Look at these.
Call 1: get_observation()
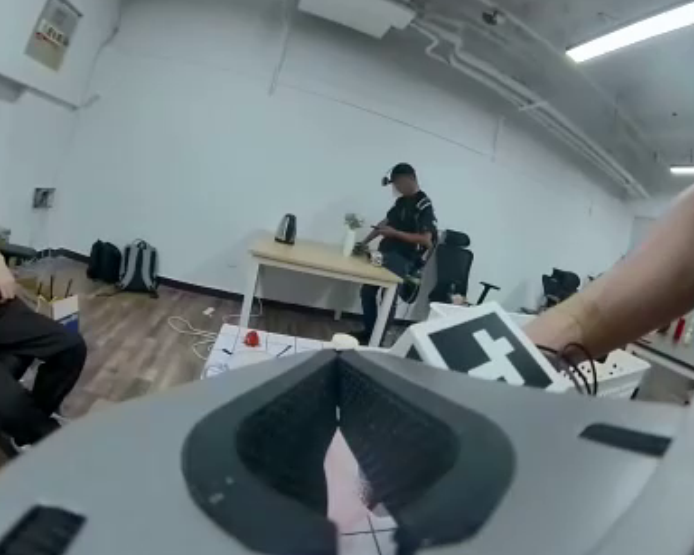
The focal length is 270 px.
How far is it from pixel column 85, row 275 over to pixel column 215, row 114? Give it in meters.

1.87 metres

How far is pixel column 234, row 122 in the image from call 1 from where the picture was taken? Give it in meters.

2.05 metres

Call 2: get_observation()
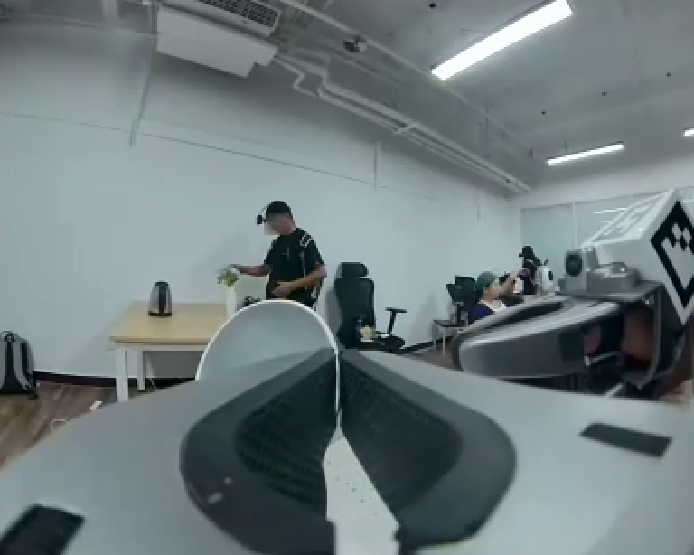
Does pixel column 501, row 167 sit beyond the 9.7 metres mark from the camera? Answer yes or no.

No

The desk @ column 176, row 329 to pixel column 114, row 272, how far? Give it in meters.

0.99 metres

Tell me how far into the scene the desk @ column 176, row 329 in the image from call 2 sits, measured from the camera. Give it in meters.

1.38 metres

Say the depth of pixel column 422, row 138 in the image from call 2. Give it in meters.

3.04 metres

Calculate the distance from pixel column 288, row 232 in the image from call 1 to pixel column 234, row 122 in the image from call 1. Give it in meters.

1.20 metres

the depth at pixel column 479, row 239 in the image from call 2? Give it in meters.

4.66 metres

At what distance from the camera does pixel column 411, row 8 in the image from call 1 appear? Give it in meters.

1.56 metres

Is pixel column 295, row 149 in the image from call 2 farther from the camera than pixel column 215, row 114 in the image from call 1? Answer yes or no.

Yes

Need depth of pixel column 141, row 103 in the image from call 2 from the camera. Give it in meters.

1.65 metres

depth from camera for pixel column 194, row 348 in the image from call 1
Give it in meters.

1.67 metres

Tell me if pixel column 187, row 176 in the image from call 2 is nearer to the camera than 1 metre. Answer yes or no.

No

